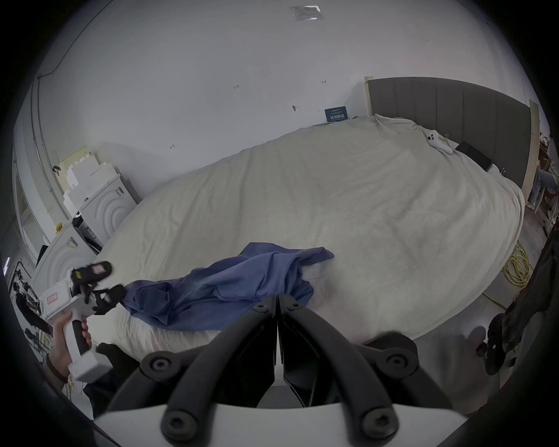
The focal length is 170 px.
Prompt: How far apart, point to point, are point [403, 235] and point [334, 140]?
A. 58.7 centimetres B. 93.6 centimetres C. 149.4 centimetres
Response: A

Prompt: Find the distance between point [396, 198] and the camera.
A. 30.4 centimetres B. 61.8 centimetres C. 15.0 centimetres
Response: A

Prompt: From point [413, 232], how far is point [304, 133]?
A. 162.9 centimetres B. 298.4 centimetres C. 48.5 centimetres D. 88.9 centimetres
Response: D

